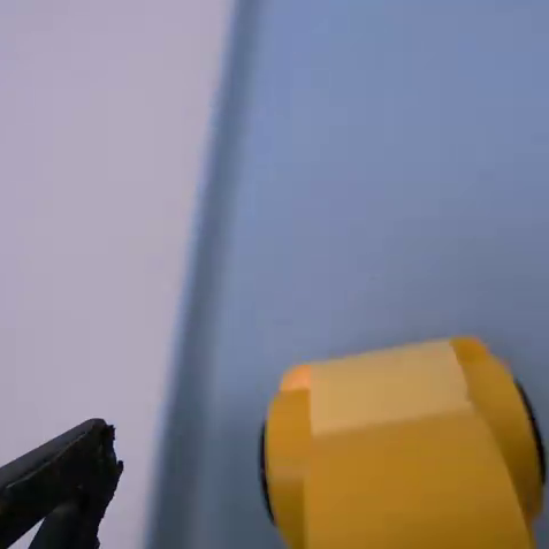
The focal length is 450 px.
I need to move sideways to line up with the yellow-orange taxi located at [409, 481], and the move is 0.013 m right.
